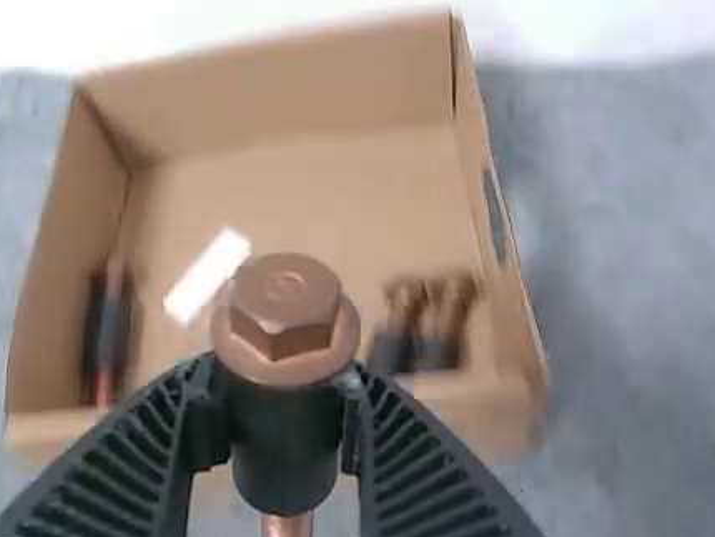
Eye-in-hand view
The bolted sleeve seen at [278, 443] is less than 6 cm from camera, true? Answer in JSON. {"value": false}
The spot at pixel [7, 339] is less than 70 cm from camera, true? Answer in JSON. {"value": true}
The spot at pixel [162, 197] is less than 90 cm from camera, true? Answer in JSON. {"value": true}
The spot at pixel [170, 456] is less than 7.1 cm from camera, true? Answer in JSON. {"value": false}
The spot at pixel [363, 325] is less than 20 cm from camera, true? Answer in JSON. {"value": false}
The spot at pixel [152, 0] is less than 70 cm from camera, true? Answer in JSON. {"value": true}
